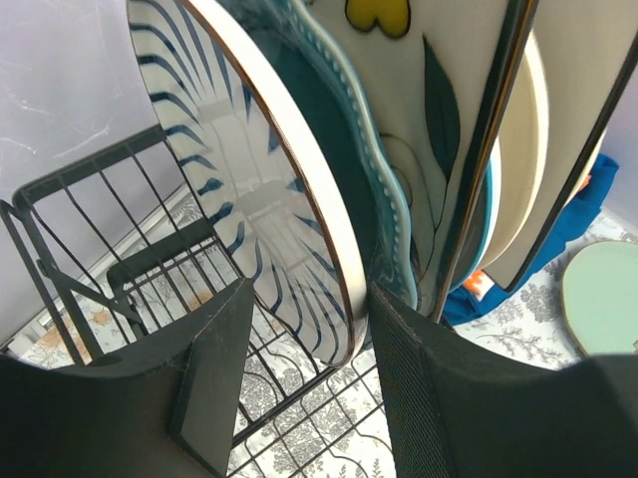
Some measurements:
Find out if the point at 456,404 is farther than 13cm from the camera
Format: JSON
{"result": false}
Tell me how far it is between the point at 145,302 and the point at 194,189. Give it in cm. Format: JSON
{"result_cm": 22.8}
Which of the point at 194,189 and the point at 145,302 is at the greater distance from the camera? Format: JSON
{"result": "point at 145,302"}
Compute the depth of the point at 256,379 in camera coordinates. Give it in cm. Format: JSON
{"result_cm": 44.1}
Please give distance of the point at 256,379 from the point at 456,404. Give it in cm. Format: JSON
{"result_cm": 41.5}
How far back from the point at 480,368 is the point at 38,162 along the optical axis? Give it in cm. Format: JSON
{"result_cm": 28.1}
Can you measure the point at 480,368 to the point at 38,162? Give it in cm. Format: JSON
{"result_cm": 40.6}
